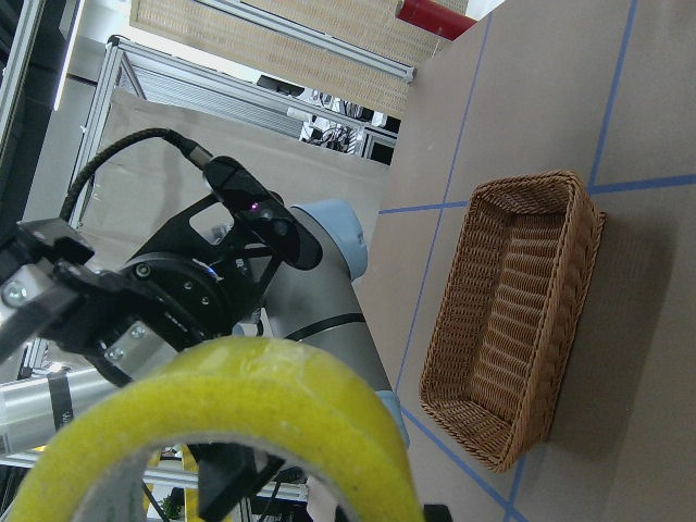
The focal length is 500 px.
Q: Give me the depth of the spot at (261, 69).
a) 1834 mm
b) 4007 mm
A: a
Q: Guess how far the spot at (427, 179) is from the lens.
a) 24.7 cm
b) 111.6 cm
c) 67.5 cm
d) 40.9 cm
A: b
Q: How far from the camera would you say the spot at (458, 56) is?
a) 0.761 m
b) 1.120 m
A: b
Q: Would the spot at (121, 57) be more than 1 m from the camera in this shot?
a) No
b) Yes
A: b
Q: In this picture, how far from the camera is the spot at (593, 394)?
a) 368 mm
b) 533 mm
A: b
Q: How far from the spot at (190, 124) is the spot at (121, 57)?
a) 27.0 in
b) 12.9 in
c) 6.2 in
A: b
